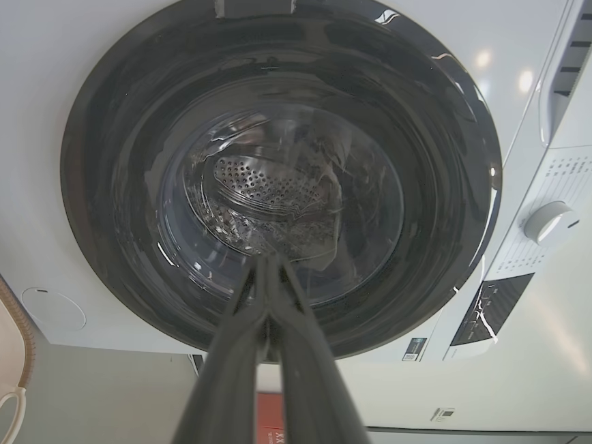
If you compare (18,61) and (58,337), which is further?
(58,337)

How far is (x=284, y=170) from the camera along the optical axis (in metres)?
0.430

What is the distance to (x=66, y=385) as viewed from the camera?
2.275ft

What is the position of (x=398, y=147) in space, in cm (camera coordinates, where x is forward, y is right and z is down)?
(35.0, 10.3, -7.5)

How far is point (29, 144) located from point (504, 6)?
1.714 feet

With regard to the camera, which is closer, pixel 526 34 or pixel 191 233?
pixel 526 34

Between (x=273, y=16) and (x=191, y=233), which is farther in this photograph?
(x=191, y=233)

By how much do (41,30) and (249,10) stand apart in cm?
21.9

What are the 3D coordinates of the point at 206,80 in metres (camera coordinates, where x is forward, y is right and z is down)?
(0.323, -0.086, -0.137)

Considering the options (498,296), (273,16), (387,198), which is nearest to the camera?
(273,16)

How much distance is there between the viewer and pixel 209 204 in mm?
452

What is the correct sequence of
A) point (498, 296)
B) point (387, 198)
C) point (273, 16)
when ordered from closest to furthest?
1. point (273, 16)
2. point (387, 198)
3. point (498, 296)

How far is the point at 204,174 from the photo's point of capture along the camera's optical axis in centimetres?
42.3

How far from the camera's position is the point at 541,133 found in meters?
0.393

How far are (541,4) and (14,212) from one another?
653 millimetres

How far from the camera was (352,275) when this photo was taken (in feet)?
1.524

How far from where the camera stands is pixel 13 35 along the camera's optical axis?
1.046 feet

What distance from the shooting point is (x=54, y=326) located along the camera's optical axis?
1.830 ft

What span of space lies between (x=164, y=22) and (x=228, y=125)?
0.114 m

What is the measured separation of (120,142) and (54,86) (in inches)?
3.73

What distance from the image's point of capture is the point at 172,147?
14.86 inches

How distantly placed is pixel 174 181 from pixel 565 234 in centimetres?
53.9

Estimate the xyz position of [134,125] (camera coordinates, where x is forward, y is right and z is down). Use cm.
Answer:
(34.4, -17.0, -10.2)
